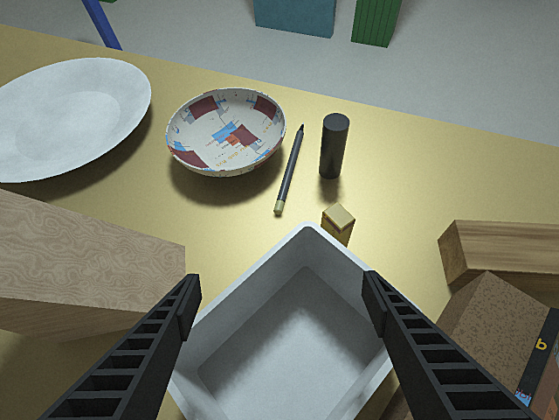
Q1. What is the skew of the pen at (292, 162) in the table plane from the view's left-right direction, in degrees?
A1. 76°

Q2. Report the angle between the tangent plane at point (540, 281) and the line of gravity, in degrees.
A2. 0°

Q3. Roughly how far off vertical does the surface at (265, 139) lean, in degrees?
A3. 61°

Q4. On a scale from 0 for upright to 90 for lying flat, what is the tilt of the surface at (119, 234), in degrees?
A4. 35°

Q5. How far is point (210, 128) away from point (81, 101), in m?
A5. 0.199 m

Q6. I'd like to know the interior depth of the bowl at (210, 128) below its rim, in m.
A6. 0.034 m

